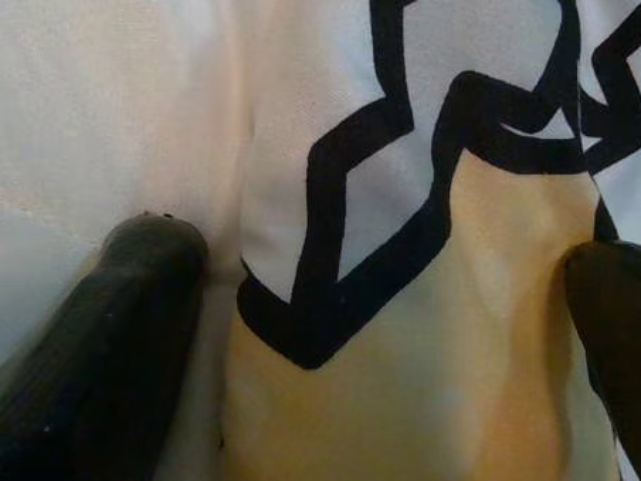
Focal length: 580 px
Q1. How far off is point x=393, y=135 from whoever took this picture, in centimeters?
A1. 8.0 cm or so.

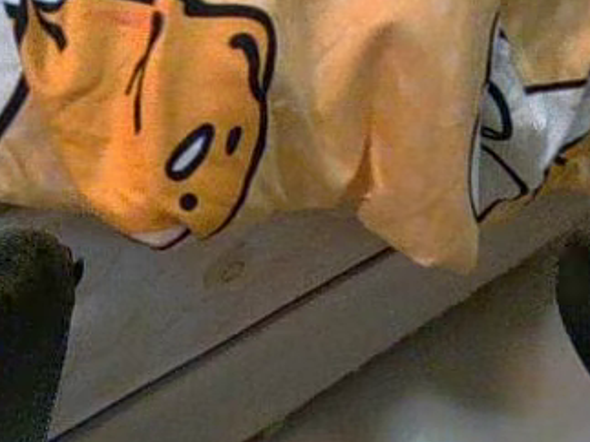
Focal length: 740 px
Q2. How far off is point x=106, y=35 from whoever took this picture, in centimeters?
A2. 30.6 cm or so.

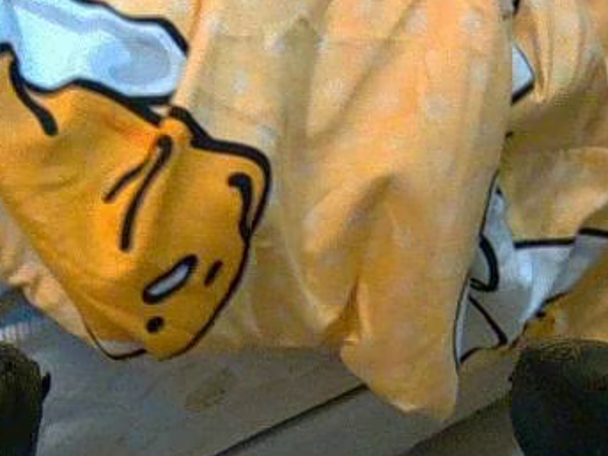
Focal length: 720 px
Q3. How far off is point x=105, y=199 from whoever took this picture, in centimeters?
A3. 30.1 cm or so.

